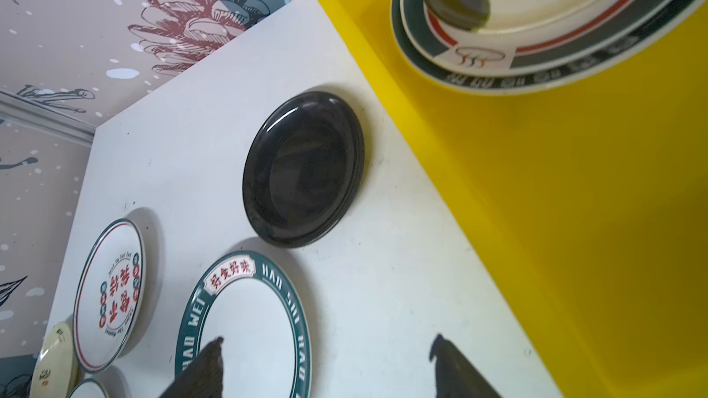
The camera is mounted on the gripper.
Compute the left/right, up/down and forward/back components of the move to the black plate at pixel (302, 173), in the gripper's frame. Left 2.4 cm / down 4.0 cm / forward 21.7 cm
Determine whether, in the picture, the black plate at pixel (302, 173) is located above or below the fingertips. Above
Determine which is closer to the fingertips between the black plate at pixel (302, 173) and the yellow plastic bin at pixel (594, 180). The yellow plastic bin
